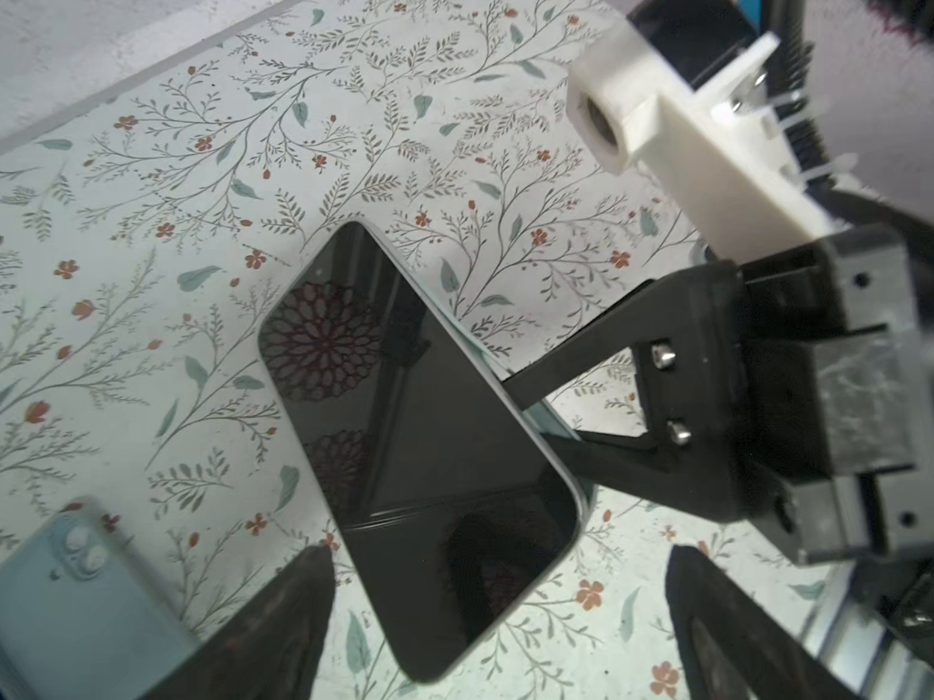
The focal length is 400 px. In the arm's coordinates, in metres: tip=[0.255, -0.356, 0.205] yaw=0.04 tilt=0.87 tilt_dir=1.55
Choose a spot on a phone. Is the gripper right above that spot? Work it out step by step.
Phone: at (456, 568)
Going straight down, the gripper lands at: (492, 565)
Gap right in the image ~ -0.010 m
Gap up in the image ~ -0.001 m
Image right, in the arm's axes = (cos(yaw), sin(yaw)) = (cos(0.04), sin(0.04)) = (0.999, 0.040)
Image up, in the arm's axes = (-sin(yaw), cos(yaw)) = (-0.040, 0.999)
Move = gap right * image right + gap up * image up = -0.010 * (0.999, 0.040) + (-0.001) * (-0.040, 0.999) = (-0.010, -0.001) m
Target = tip + move = (0.255, -0.356) + (-0.010, -0.001) = (0.245, -0.357) m
Length of the move = sqrt((-0.010)**2 + (-0.001)**2) = 0.010 m
Lined up (within 0.02 m)? 0.010 < 0.02, so yes
